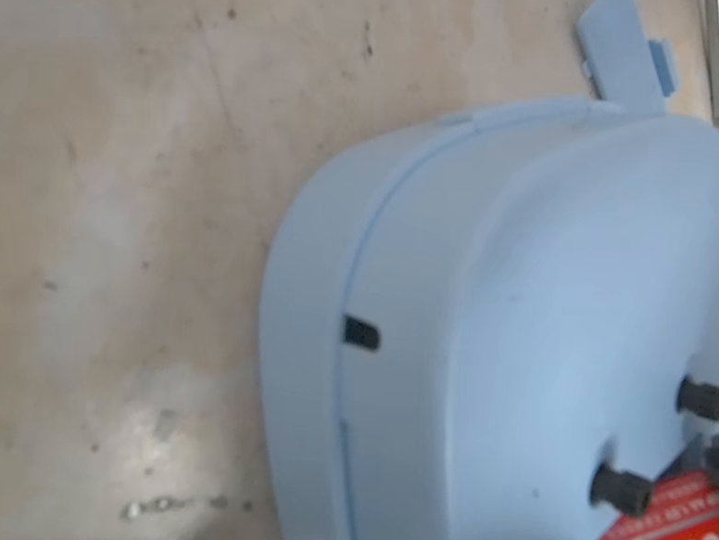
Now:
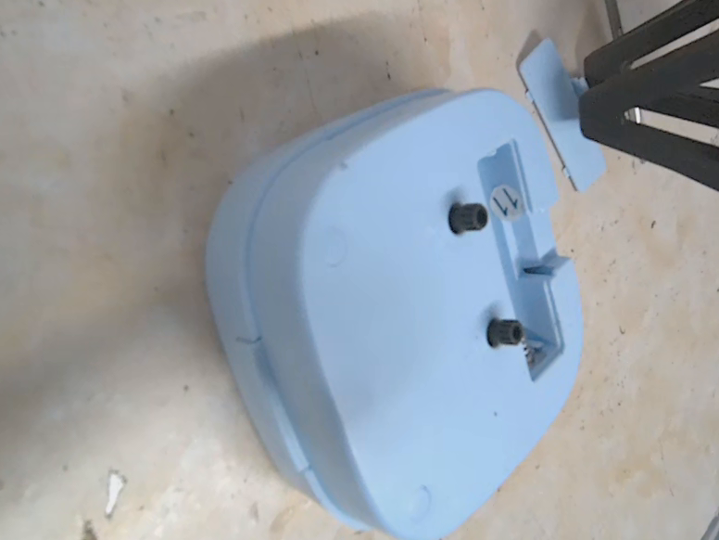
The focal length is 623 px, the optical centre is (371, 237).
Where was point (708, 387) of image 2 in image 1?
out of view
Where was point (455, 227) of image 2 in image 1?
moved
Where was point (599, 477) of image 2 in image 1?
out of view
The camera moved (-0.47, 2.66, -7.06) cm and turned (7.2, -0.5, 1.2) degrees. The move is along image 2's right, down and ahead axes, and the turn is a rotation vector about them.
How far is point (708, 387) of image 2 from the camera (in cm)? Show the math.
In image 1: out of view, so can't triangulate
Estimated depth: about 32.9 cm
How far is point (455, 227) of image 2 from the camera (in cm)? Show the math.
In image 1: it moved, so can't triangulate
Estimated depth: about 13.7 cm
